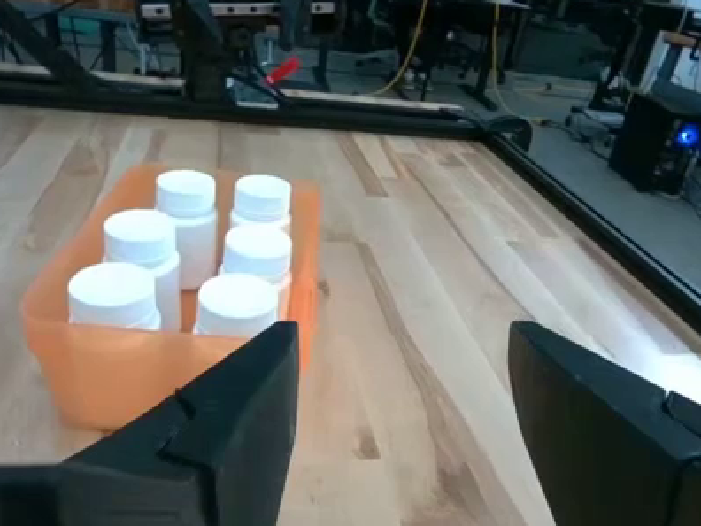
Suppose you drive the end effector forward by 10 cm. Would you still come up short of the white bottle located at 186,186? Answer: yes
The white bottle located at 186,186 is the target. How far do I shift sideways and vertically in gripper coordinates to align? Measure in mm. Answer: It's 113 mm to the left and 23 mm down in the gripper's frame.
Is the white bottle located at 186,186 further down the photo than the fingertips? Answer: No.
